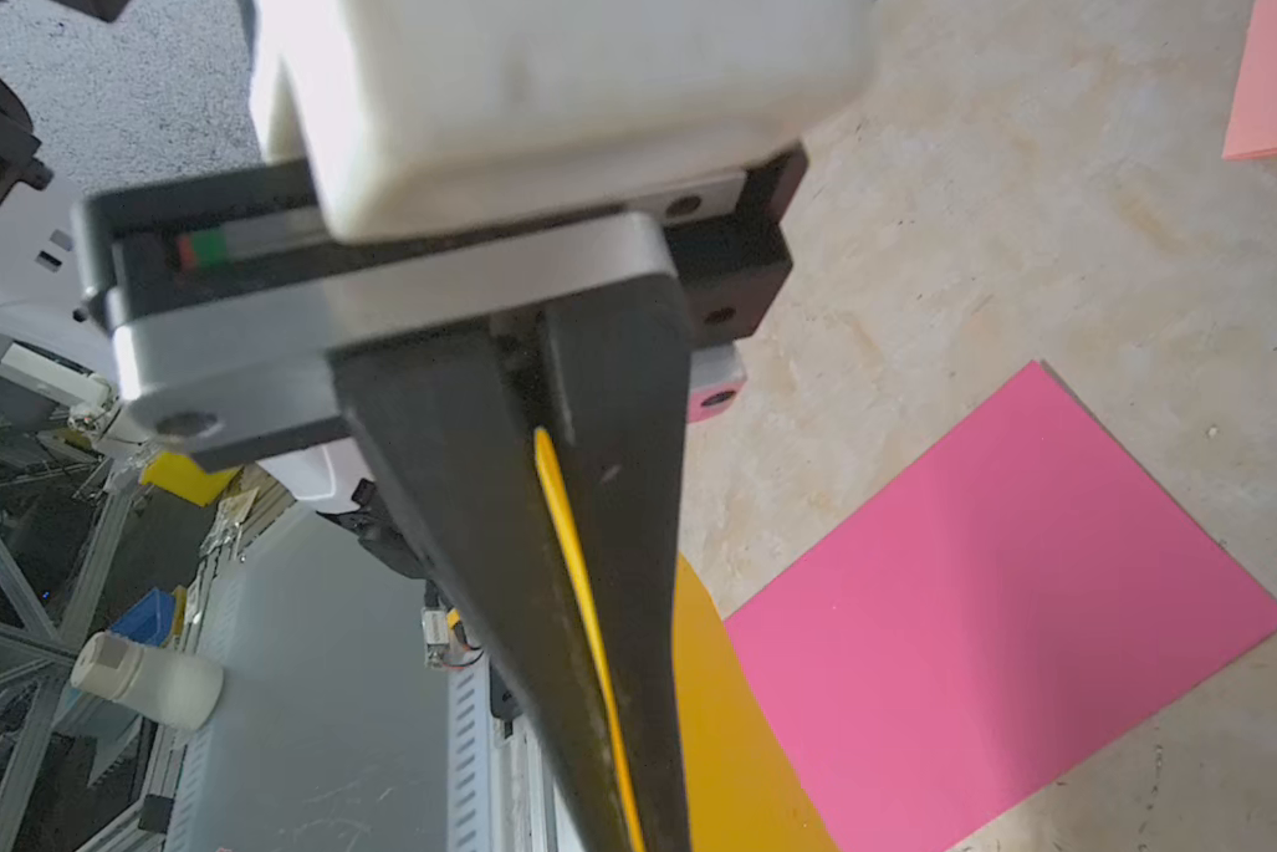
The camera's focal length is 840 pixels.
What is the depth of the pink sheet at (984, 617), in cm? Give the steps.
Physical span ≈ 13.8 cm
Edges: (891, 482), (1082, 758)
Span in the image = √((1082 − 891)² + (758 − 482)²) = 336 px
Distance = focal length × physical span / span in the image = 840 × 13.8 / 336 = 34.5 cm
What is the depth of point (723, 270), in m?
0.123
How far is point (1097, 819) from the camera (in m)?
0.294
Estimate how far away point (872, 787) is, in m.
0.351
